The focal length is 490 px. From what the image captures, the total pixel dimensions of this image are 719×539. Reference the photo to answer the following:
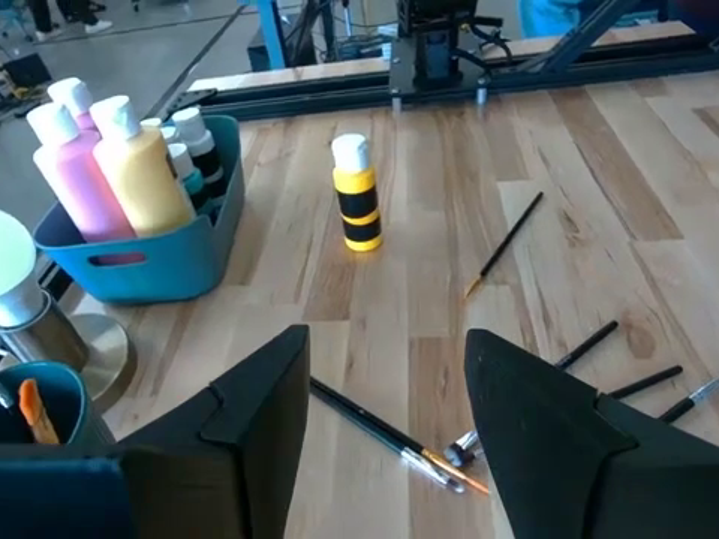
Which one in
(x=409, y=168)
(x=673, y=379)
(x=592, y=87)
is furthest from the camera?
(x=592, y=87)

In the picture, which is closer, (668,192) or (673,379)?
(673,379)

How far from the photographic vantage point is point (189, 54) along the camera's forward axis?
11.999 feet

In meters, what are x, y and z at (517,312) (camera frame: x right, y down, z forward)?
(0.115, 0.031, 0.355)

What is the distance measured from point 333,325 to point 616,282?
21.4cm

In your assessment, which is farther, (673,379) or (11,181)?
(11,181)

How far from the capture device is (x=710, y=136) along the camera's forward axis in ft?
1.595

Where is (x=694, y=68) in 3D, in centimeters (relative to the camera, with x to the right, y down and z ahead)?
(40.2, -24.2, 58.8)

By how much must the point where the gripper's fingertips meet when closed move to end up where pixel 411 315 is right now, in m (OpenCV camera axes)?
(0.031, 0.015, 0.258)

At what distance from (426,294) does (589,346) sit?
0.120 m

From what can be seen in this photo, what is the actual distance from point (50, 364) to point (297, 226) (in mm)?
270

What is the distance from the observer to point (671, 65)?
23.23 inches

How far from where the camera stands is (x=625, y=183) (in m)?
0.451

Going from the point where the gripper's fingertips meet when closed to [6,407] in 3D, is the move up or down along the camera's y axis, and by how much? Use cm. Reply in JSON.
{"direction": "down", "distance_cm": 4.8}

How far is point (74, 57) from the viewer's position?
4.078 m

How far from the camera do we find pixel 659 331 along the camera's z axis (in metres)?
0.326

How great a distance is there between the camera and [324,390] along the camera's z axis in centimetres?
32.2

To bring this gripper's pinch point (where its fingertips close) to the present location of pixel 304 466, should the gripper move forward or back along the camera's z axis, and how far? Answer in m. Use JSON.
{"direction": "forward", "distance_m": 0.179}

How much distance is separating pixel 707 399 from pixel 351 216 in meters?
0.273

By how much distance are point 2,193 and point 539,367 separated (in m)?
3.204

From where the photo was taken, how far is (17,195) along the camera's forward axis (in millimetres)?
2530

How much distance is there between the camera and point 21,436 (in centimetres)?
24.1

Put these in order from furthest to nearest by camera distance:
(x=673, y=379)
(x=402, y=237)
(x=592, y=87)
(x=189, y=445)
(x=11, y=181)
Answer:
1. (x=11, y=181)
2. (x=592, y=87)
3. (x=402, y=237)
4. (x=673, y=379)
5. (x=189, y=445)

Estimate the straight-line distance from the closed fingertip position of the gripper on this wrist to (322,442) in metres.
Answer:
0.211

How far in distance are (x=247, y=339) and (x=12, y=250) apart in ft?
0.538

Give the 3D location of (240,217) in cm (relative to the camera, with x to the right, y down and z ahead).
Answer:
(-12.2, -5.3, 49.5)

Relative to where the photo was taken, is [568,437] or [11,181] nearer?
[568,437]
